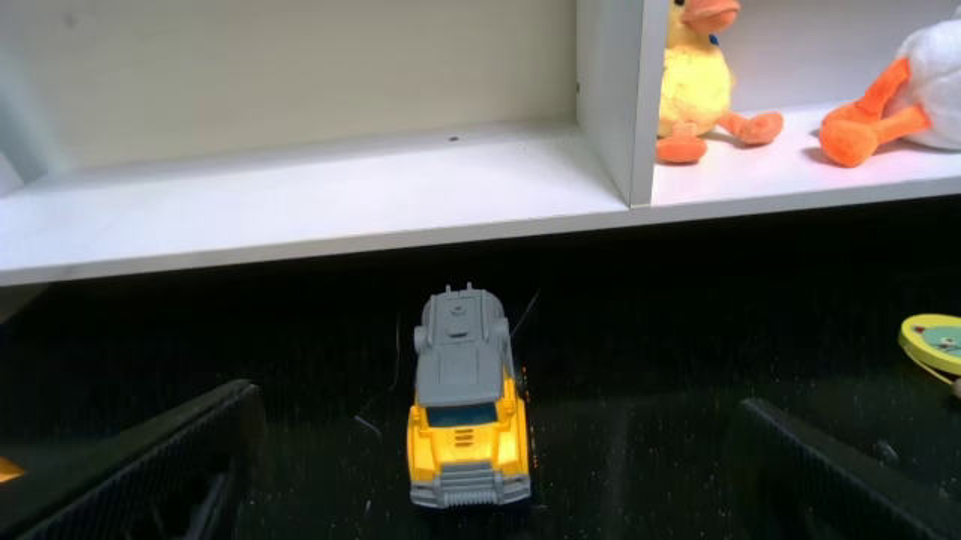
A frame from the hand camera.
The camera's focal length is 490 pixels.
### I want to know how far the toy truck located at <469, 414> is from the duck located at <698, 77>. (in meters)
Roughly 0.272 m in a straight line.

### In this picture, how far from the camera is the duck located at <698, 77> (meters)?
The camera is 0.327 m from the duck located at <698, 77>.

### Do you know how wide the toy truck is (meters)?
Around 0.048 m across.

